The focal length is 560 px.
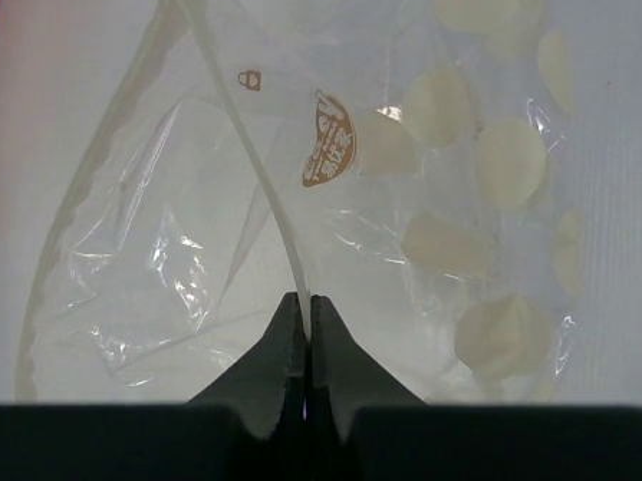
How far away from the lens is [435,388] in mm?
351

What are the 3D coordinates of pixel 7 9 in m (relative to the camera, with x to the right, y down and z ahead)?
(-0.202, -0.149, 0.356)

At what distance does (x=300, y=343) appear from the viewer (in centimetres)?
10.9

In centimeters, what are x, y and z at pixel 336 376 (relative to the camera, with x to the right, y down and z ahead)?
(0.3, 2.2, 9.1)

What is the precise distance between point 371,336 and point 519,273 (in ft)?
0.316

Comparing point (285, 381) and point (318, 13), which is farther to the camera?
point (318, 13)

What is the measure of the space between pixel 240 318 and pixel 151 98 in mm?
150

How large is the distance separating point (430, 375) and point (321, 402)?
0.283 m

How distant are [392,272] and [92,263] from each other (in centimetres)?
20.0

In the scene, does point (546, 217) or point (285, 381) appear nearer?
point (285, 381)

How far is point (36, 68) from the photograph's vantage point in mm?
360

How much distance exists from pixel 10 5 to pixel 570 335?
405 millimetres

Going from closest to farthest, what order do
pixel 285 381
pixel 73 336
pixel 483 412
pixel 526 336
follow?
pixel 483 412 → pixel 285 381 → pixel 526 336 → pixel 73 336

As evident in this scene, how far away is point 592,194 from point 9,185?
37.1 centimetres

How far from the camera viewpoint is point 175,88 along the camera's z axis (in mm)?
346

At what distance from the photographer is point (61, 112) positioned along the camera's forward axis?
14.29 inches

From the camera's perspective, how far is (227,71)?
1.113 ft

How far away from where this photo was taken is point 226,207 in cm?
35.5

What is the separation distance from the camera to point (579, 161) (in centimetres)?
31.3

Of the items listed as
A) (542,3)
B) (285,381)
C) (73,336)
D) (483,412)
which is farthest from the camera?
(73,336)

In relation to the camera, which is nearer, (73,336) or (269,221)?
(269,221)

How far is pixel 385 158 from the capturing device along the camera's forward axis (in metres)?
0.329

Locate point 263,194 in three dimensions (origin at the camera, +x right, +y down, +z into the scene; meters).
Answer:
(-0.036, -0.028, 0.349)
